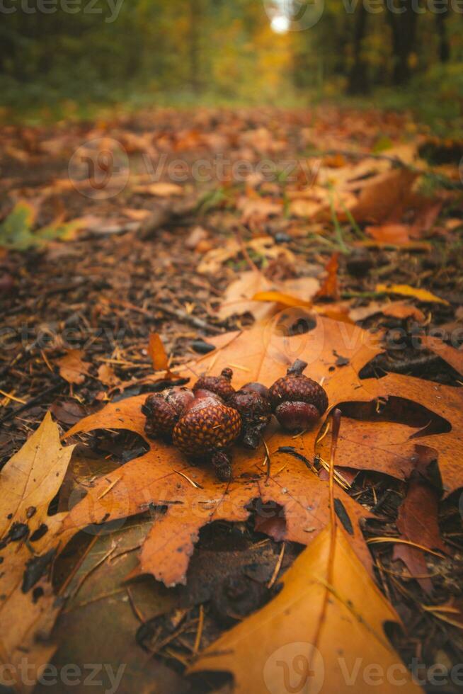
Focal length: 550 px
estimated depth of the spot at (x=26, y=469) (inches) ... 5.7
which nearer the cluster of acorn near (x=231, y=413) vs the yellow leaf near (x=410, y=292) ... cluster of acorn
the acorn near (x=208, y=431) observed depth (inches) ... 5.7
the cluster of acorn near (x=231, y=413)–the acorn near (x=208, y=431) distance (inches) ... 0.3
the spot at (x=321, y=462) distance from viewpoint (inches) ... 5.9
camera depth of the spot at (x=139, y=591) (inches) ... 5.1
